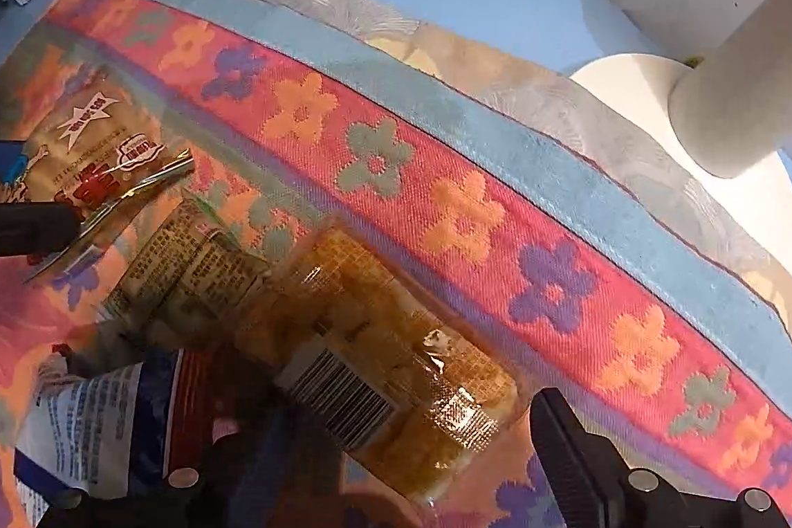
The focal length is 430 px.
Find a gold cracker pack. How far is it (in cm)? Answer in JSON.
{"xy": [363, 347], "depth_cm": 10.8}
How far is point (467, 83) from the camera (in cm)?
15.6
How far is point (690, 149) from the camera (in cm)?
14.8
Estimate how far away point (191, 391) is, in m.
0.106
